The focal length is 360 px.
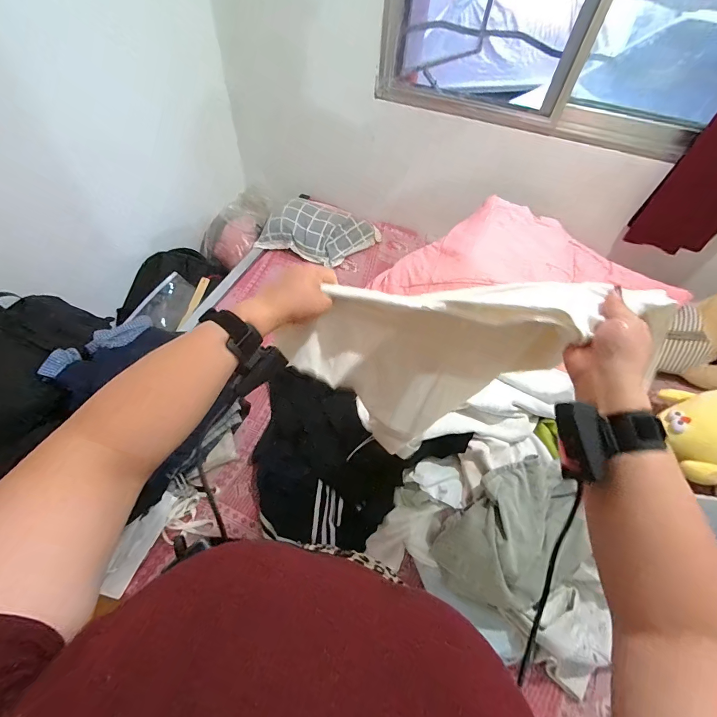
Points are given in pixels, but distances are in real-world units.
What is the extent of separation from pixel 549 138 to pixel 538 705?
5.327 feet

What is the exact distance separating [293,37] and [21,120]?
1.034 meters

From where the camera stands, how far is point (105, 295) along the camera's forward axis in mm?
1365

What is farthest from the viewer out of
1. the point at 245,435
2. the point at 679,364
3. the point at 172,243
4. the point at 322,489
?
the point at 172,243

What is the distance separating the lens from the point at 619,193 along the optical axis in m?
1.228

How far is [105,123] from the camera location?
104.6cm

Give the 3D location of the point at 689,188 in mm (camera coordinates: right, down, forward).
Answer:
(1005, -516, 1083)

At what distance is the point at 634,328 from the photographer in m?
0.349

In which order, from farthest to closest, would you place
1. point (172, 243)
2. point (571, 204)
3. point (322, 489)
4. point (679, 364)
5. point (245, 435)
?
point (172, 243)
point (571, 204)
point (679, 364)
point (245, 435)
point (322, 489)

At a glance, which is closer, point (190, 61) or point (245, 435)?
point (245, 435)

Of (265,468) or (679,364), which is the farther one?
(679,364)

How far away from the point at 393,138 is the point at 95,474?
1714 millimetres

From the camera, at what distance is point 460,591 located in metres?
0.733

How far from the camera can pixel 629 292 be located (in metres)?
0.402

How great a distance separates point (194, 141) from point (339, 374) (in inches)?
55.60

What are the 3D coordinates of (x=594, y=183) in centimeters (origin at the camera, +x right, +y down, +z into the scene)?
(83.9, -61.9, 126.8)

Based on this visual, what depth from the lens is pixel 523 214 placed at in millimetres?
1106

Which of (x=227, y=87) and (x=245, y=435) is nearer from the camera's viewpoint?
(x=245, y=435)

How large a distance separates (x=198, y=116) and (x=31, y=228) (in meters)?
0.761

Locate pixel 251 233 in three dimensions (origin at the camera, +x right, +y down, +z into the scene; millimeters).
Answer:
(-457, -530, 1521)

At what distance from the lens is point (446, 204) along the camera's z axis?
161.9 centimetres

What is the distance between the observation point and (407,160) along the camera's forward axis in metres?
1.595

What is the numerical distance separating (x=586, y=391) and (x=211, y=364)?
37.6 centimetres
